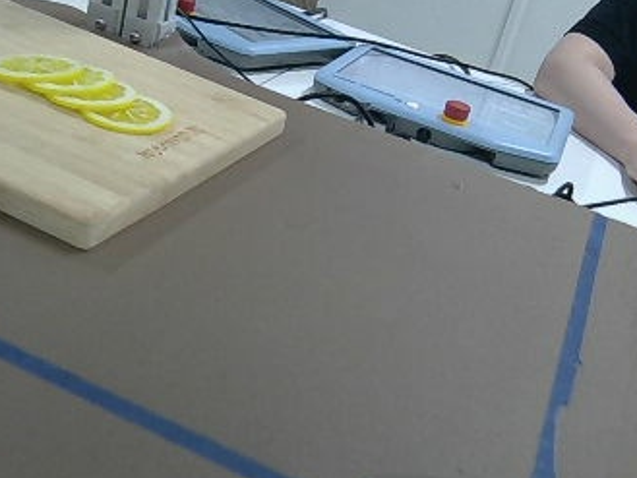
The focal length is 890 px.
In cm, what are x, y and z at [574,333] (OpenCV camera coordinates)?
(14.2, 5.3, 50.0)

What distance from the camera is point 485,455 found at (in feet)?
1.269

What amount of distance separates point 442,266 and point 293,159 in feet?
0.459

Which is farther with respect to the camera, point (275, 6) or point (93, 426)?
point (275, 6)

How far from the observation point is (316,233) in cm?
52.5

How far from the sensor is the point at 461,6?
8.265ft

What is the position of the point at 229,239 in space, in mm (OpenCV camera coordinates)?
(-49, 0, 494)

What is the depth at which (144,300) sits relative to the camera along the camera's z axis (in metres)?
0.423

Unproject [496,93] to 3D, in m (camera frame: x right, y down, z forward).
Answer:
(0.229, -0.187, 1.144)

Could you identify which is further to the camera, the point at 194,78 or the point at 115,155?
the point at 194,78

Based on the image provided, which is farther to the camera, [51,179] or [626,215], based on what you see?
[626,215]

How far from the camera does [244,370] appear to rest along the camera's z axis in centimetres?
39.5

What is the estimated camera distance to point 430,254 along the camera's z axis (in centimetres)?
54.1

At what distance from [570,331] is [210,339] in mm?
211

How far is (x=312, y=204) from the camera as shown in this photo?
1.829 feet

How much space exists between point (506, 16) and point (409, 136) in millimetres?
1623

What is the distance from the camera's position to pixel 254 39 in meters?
1.074

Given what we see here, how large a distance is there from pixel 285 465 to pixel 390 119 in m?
0.698

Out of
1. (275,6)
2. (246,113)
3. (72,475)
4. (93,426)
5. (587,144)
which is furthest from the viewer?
(275,6)

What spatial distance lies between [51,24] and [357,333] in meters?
0.378

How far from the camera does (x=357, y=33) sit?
1338 millimetres

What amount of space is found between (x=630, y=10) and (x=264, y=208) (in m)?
0.968

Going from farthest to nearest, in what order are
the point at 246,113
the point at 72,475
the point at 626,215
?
the point at 626,215 → the point at 246,113 → the point at 72,475
